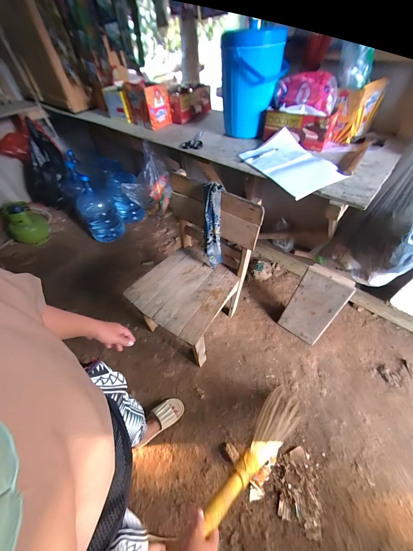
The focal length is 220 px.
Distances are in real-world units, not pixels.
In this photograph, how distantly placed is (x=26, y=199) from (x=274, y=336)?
7.899 ft

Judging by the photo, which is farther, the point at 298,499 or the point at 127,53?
the point at 127,53

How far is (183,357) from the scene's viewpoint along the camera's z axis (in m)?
1.188

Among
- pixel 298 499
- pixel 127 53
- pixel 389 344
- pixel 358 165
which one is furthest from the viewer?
pixel 389 344

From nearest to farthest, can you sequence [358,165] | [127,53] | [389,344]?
[358,165] → [127,53] → [389,344]

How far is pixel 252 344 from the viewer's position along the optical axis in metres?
1.210

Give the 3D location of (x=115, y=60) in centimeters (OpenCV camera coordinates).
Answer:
(-46.1, -108.6, 108.9)

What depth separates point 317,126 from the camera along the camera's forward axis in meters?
0.740

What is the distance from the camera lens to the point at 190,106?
108.0 centimetres

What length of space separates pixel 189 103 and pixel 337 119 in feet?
2.356

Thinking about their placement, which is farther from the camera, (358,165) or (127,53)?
(127,53)

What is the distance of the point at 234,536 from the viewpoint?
777mm

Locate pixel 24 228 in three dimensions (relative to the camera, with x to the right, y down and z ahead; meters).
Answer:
(-1.525, -0.390, 1.806)

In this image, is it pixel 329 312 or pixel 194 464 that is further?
pixel 329 312

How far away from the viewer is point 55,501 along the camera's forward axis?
172mm

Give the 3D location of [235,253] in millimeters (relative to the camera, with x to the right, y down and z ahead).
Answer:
(123, -94, 930)

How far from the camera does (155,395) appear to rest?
3.463 feet

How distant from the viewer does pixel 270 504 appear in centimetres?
84.0

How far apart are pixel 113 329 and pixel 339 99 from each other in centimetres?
102.9

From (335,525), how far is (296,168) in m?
1.294

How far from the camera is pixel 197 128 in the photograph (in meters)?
1.019

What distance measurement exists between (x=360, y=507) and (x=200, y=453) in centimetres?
63.1

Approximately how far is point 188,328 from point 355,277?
0.862 m
